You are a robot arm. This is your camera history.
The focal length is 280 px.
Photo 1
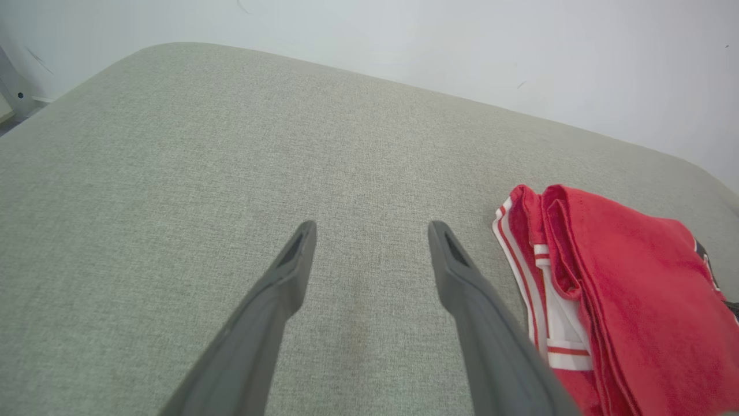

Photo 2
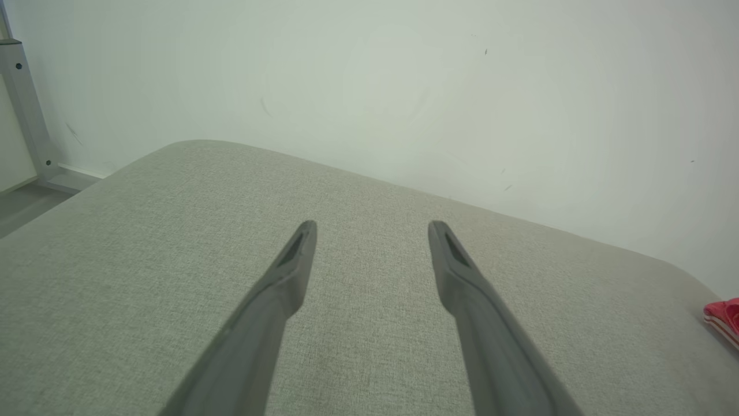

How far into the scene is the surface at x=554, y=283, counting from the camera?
336 millimetres
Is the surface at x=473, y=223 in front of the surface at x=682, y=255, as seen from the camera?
yes
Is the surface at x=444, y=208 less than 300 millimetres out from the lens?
no
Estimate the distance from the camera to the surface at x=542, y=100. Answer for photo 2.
552 millimetres
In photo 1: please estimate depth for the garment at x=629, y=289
174 millimetres
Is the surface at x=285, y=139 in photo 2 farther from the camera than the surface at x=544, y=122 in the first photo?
yes
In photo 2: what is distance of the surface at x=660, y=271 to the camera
482 millimetres
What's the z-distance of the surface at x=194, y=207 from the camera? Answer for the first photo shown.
188 millimetres
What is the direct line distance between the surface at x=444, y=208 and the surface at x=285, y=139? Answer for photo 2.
377 millimetres
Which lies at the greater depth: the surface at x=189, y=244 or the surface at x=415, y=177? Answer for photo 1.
the surface at x=415, y=177
